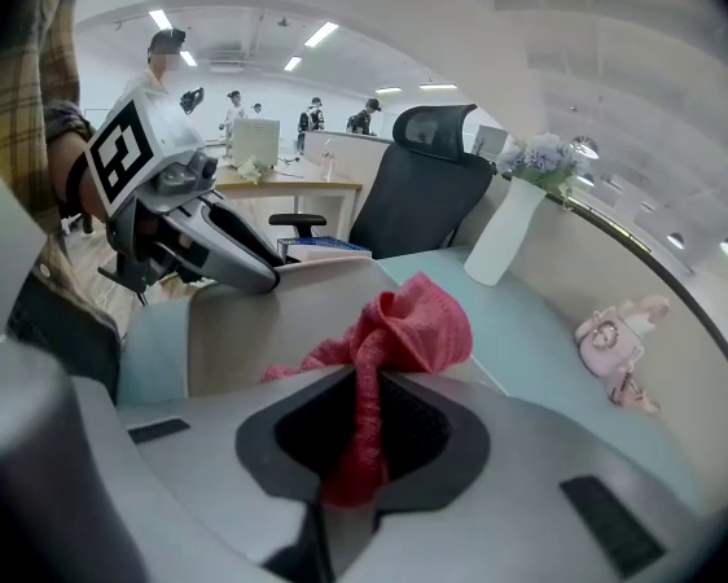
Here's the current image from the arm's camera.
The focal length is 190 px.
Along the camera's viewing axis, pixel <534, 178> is 242 mm out.
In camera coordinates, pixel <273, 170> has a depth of 890 mm.
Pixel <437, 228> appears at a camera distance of 478 mm.
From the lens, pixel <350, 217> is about 1104 mm away.
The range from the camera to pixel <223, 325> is 135 mm.
